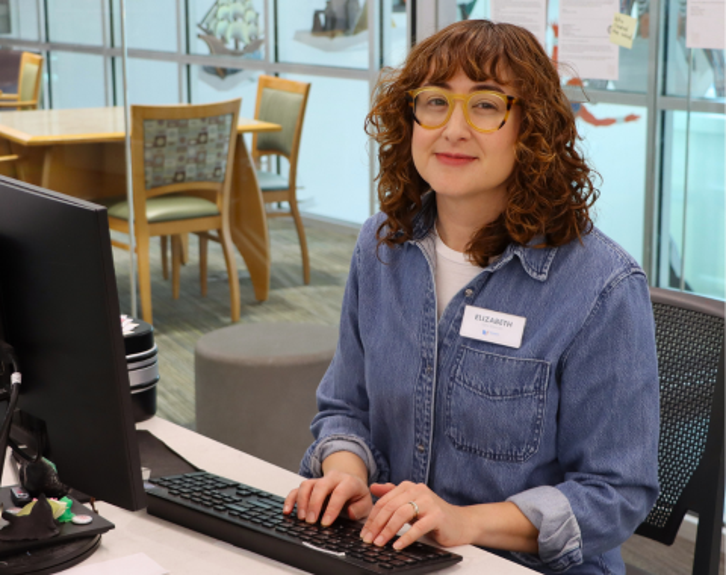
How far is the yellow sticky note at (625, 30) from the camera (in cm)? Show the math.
Edges: (627, 15), (618, 45)
Actual size: about 8.7 cm
Size in the image = sqrt((627 - 618)^2 + (45 - 15)^2) = 31 px
Focal length: about 910 px
Distance = focal length * actual size / size in the image = 910 * 8.7 / 31 = 255.4 cm
